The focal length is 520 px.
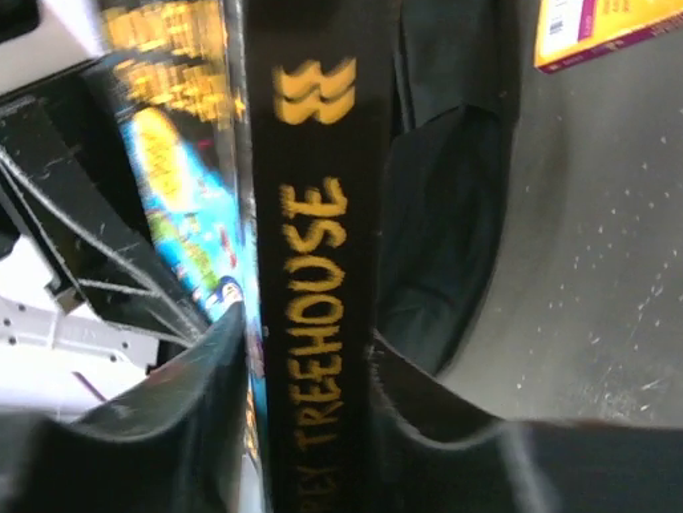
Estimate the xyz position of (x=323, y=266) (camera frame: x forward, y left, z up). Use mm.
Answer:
(76, 3, -1)

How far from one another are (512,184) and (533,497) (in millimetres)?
347

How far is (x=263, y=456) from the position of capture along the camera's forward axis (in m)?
0.10

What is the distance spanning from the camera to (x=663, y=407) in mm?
247

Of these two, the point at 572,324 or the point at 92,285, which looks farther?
the point at 572,324

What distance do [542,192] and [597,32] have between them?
0.316 ft

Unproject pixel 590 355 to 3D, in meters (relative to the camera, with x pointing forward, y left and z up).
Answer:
(0.284, -0.132, -0.052)

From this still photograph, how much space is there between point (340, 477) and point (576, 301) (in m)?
0.24

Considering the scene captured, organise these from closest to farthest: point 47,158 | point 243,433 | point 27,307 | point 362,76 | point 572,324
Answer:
point 362,76 → point 243,433 → point 47,158 → point 572,324 → point 27,307

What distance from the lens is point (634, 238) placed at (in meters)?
0.28

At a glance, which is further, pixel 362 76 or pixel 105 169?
pixel 105 169

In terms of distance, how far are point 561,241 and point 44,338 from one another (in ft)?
1.59

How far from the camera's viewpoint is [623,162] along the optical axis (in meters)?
0.29

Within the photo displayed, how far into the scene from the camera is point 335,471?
9.9 centimetres

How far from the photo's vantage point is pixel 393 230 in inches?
12.78

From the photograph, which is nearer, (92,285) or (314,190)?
(314,190)

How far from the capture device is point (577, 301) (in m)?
0.30

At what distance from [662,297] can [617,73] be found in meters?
0.13

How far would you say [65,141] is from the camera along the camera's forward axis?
0.637 ft

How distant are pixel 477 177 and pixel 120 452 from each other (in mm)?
325

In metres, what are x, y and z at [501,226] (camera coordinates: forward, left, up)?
(0.358, -0.108, 0.020)

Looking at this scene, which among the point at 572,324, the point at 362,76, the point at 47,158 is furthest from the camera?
the point at 572,324

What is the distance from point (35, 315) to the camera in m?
0.52
